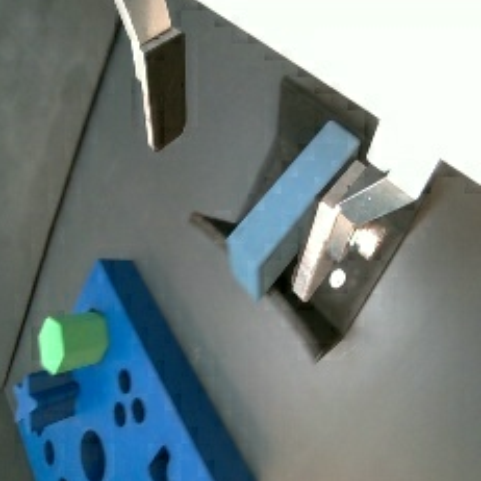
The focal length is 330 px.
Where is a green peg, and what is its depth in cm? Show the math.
Location: (67, 342)
Edge pixels: (41, 346), (107, 339)
Size in the image = √((107 - 41)² + (346 - 339)²) = 66 px
True size ≈ 6.1 cm
Depth = focal length × true size / size in the image = 330 × 6.1 / 66 = 30.5 cm
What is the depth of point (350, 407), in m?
0.253
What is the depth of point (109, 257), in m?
0.409
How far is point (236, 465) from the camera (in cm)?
29.0
